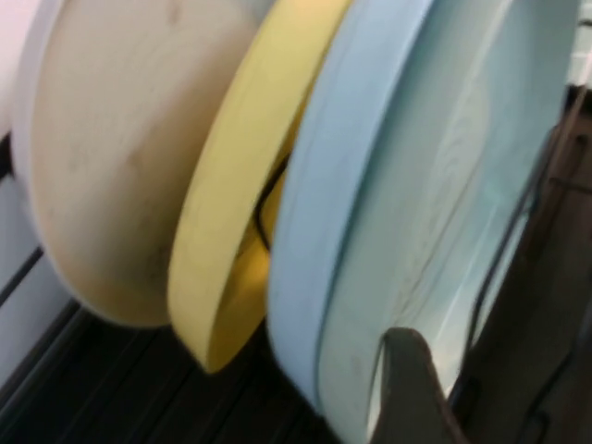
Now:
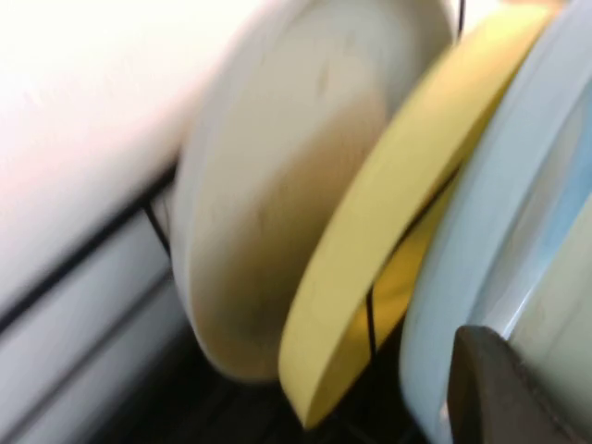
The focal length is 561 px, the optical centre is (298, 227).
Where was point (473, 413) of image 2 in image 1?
on the gripper
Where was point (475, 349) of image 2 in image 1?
on the gripper
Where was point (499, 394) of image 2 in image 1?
on the gripper
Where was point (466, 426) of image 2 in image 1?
on the gripper
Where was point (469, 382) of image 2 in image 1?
on the gripper
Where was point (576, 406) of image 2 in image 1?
on the gripper
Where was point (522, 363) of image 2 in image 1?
on the gripper
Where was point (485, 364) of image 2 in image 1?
on the gripper
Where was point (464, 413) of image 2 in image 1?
on the gripper
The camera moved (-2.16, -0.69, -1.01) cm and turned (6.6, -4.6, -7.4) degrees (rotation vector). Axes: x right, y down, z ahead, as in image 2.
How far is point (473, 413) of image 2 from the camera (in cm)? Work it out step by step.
In image 1: it moves with the camera, so can't triangulate
Depth ≈ 9.7 cm
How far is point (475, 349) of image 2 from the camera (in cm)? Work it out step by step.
In image 1: it moves with the camera, so can't triangulate
Depth ≈ 10.2 cm
